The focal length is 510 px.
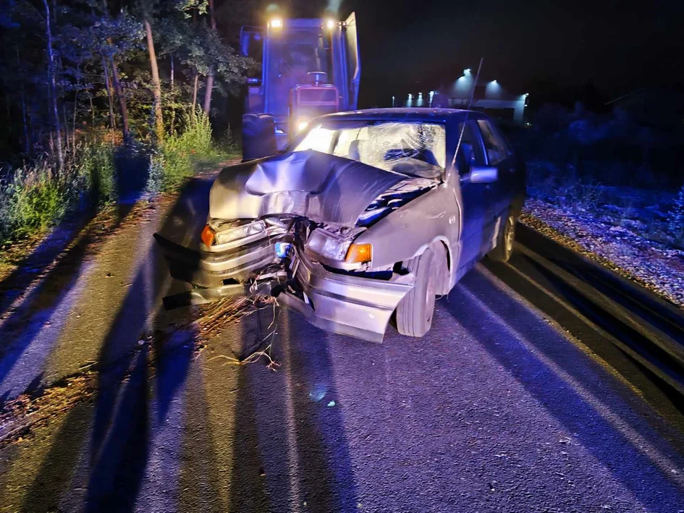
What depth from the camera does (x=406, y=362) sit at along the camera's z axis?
12.3ft

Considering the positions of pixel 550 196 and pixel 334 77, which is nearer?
pixel 550 196

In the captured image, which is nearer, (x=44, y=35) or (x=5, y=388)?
(x=5, y=388)

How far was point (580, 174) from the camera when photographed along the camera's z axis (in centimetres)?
1355

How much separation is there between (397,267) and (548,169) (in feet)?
36.3

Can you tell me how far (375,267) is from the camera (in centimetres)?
343

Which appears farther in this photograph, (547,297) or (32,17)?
(32,17)

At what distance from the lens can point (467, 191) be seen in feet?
15.0

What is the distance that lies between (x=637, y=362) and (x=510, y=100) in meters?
37.4

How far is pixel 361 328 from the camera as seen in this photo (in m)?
3.50

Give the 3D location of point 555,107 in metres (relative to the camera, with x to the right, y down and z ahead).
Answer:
(12.72, -8.93, 31.47)

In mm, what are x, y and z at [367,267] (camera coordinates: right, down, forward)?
(165, 73, 3438)

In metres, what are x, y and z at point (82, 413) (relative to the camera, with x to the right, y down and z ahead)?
(-1.55, 0.94, 2.97)

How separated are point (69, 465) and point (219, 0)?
21.0 metres

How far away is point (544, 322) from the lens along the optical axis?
14.6ft

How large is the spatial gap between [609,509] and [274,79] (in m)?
13.6

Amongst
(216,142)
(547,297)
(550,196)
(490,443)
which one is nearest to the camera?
(490,443)

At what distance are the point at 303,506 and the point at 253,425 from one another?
677 mm

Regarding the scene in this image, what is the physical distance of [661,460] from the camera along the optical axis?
2.81 metres

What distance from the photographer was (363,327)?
3.49 metres

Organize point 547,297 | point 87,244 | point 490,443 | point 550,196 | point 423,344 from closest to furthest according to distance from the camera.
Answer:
point 490,443, point 423,344, point 547,297, point 87,244, point 550,196

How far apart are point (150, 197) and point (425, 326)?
21.7 feet

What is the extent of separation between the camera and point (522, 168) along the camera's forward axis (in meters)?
6.51
